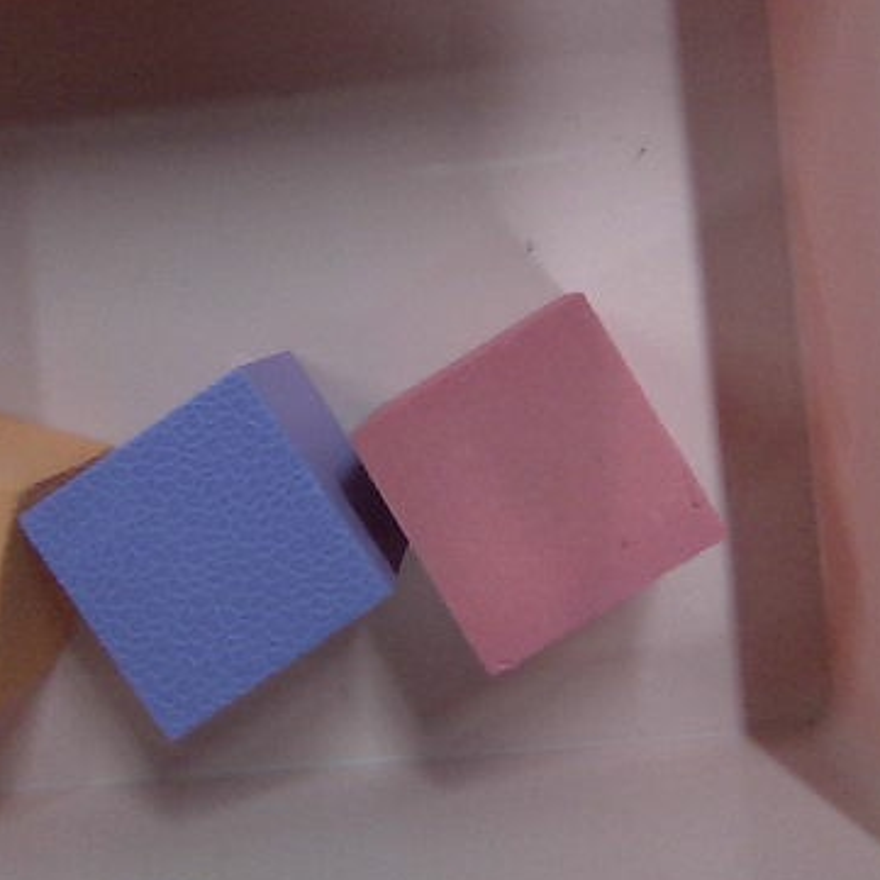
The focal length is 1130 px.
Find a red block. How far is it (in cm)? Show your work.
Location: (542, 486)
Opposite edges: (460, 360), (611, 608)
Apparent span = √((611 - 460)² + (608 - 360)²) = 290 px
Real span ≈ 6.5 cm
Depth = focal length · real span / apparent span = 1130 · 6.5 / 290 = 25.3 cm
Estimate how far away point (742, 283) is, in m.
0.306
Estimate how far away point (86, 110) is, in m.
0.315
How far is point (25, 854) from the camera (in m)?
0.289
